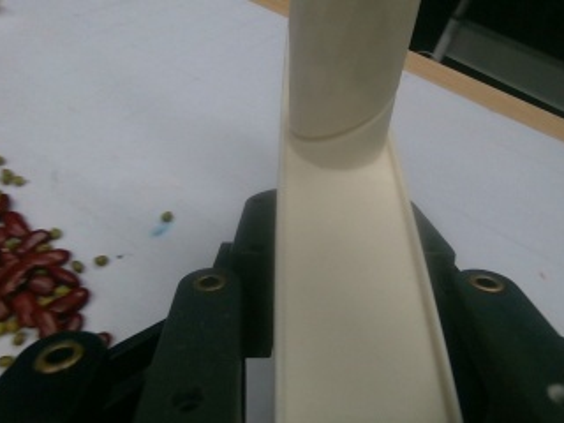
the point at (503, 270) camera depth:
20.9 cm
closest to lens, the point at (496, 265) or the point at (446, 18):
the point at (496, 265)
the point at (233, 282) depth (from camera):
7.3 cm
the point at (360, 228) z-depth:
8.3 cm
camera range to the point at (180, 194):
20.3 cm
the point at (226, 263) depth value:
8.4 cm
